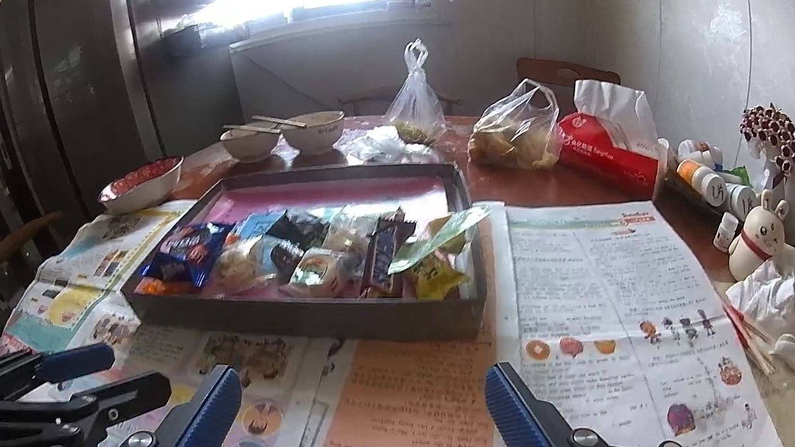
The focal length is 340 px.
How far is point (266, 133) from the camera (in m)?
0.54
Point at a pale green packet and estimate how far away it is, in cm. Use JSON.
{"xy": [460, 222], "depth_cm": 22.3}
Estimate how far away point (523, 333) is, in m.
0.23
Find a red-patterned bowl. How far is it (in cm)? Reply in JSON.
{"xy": [146, 186], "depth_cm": 45.1}
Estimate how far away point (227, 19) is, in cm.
93.3
